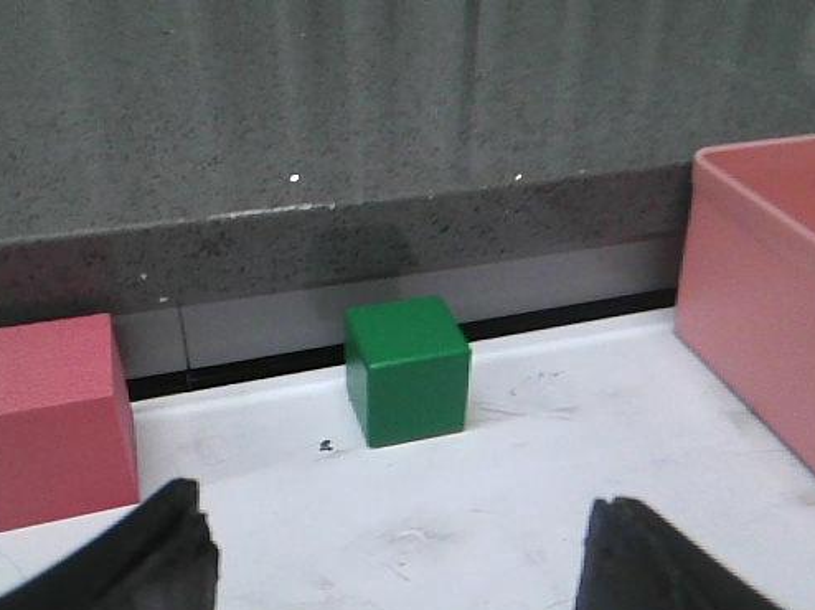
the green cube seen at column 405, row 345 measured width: 6.1 centimetres
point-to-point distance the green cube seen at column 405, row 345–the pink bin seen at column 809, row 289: 17.3 centimetres
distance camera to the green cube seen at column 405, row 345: 36.1 centimetres
